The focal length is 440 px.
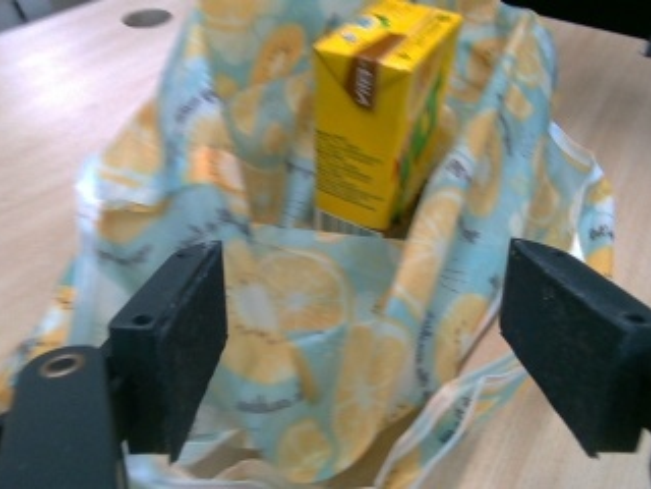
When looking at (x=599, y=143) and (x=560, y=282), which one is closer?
(x=560, y=282)

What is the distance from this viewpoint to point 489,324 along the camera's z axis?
0.217m

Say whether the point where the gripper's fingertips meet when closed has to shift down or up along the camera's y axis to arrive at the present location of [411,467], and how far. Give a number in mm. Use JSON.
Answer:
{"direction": "down", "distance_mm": 76}

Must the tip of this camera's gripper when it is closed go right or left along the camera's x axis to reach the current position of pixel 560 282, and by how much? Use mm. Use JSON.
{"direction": "right", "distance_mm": 35}

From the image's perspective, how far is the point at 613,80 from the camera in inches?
14.62

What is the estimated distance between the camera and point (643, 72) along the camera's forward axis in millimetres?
381

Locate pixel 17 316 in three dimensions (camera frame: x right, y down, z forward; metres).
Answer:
(-0.152, 0.036, 0.213)

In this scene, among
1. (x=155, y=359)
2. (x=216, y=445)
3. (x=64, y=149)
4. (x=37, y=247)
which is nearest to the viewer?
(x=155, y=359)

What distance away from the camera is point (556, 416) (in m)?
0.187

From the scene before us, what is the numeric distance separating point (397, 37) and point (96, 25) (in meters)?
0.391

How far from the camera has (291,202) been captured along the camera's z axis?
9.65 inches

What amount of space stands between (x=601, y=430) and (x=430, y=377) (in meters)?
0.115

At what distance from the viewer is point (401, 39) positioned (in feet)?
0.595

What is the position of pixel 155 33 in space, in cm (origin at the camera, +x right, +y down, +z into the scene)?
(-16.7, -20.7, 42.9)

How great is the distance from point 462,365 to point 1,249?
9.92 inches

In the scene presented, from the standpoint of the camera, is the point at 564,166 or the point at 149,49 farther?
the point at 149,49

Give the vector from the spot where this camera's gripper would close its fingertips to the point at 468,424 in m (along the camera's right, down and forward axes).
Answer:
(0.050, 0.066, 0.066)

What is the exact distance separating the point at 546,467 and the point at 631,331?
137 mm

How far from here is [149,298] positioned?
0.075m

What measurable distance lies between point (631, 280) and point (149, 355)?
0.830 feet

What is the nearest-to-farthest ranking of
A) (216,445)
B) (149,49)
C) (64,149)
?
1. (216,445)
2. (64,149)
3. (149,49)

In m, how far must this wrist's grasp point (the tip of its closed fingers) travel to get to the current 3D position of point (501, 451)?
0.117

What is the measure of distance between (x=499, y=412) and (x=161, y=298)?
16.5cm

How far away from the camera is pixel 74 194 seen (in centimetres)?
27.1

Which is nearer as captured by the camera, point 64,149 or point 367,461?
point 367,461

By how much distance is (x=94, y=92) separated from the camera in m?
0.353

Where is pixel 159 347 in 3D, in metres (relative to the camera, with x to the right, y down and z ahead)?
(-0.025, 0.016, 0.067)
